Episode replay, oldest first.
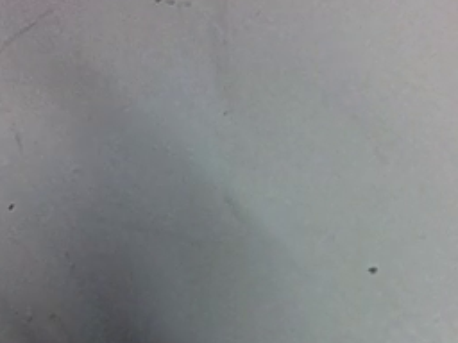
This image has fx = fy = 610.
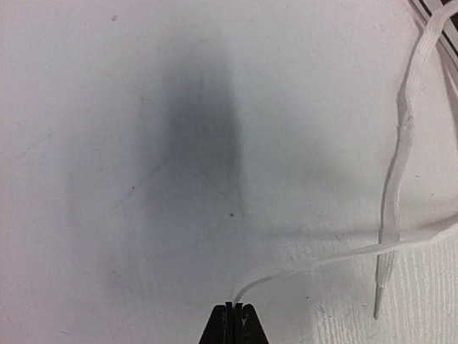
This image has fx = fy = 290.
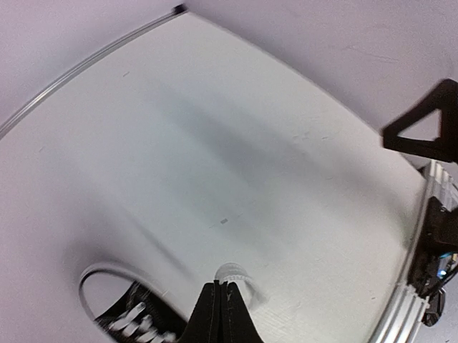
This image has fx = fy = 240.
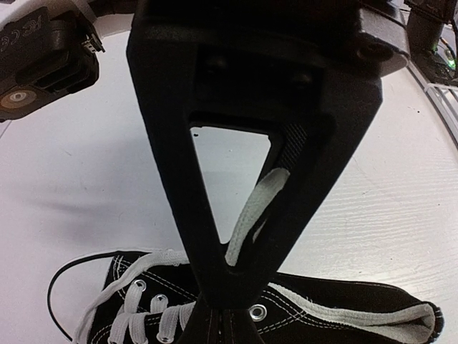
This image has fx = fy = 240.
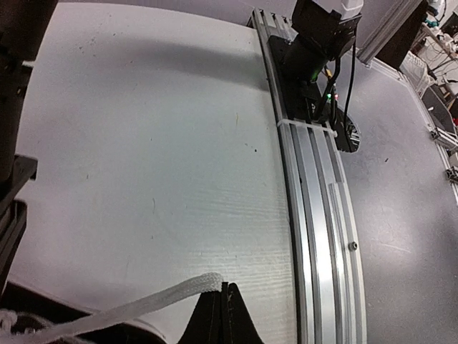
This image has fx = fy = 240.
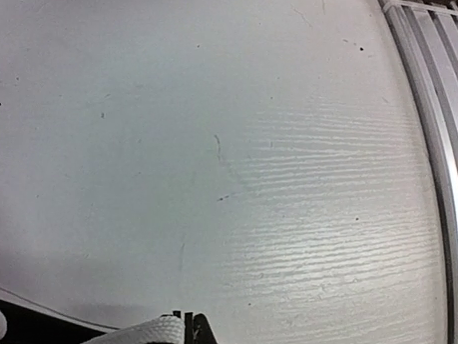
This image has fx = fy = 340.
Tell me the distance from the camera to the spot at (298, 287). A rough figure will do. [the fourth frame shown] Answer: 12 cm
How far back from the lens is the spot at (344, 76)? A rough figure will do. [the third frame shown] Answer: 44 cm
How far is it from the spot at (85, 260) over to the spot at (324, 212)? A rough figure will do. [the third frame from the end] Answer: 18 cm
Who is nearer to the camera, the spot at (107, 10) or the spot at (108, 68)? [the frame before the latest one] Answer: The spot at (108, 68)
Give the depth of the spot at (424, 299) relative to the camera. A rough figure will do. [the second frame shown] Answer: 12 cm
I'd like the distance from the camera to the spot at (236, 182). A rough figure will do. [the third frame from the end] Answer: 21 cm
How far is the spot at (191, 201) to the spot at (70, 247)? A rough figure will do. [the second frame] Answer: 8 cm
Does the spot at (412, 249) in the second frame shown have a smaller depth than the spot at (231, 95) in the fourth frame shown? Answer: No
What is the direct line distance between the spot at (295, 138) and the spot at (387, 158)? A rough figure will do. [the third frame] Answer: 21 cm
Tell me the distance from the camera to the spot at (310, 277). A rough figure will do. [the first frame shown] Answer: 12 cm
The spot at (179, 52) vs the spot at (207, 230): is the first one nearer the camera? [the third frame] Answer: No
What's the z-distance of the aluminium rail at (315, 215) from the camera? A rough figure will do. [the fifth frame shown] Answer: 26 cm
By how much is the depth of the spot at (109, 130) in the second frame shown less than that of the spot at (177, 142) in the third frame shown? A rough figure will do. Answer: 21 cm
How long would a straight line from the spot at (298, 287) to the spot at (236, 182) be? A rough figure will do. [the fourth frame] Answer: 11 cm
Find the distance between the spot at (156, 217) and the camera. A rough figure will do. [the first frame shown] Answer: 13 cm
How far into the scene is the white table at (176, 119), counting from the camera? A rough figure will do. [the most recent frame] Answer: 20 cm
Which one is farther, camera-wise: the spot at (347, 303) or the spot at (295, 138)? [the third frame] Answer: The spot at (295, 138)
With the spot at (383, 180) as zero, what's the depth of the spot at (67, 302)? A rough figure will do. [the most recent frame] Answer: -4 cm
